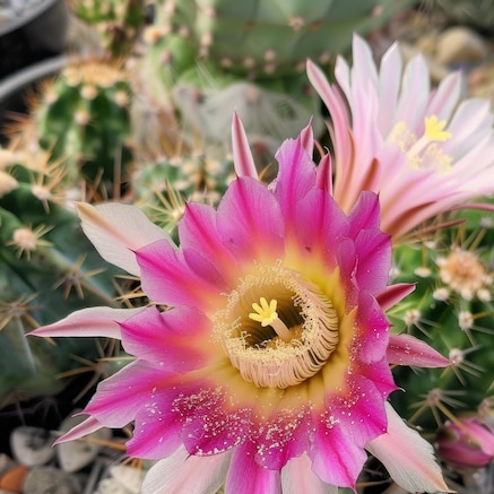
Camera-to-cactus plant seen at (86, 122) range?
A. 67.0 cm B. 36.3 cm C. 123.8 cm
Answer: B
What's the distance from my viewpoint to point (329, 452)?
A. 37.1 cm B. 23.0 cm
Answer: B
What is the depth value of the pink cactus flower seen at (256, 353)?
A. 14.3 cm B. 23.9 cm
Answer: B
What's the distance to the yellow flower center seen at (277, 328) from the camera position?
A. 24.1 cm B. 206.6 cm C. 49.4 cm D. 101.0 cm
Answer: A
What distance separates the yellow flower center seen at (277, 328) from the pink cactus flower seen at (256, 353)?
Answer: 0.8 cm.
between point (286, 486) and point (162, 118) which is further from camera
A. point (286, 486) B. point (162, 118)
Answer: B
If I'm looking through this camera, how far away is point (185, 344)?
A. 14.4 cm B. 40.0 cm C. 24.0 cm D. 66.7 cm
Answer: C
Any idea how far the cactus plant seen at (86, 122) is from point (162, 118)?
A. 4.0 cm B. 13.9 cm C. 26.1 cm D. 7.4 cm
Answer: A
